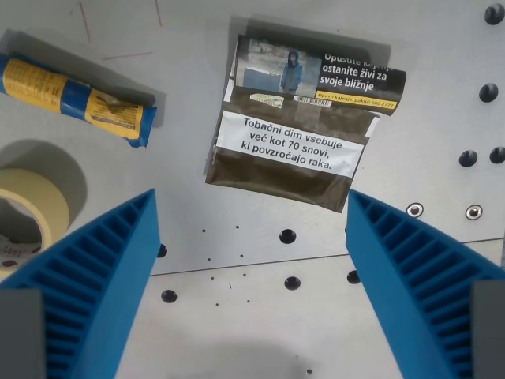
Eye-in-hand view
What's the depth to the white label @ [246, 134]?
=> approx. 45.6 cm
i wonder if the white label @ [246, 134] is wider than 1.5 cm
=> yep
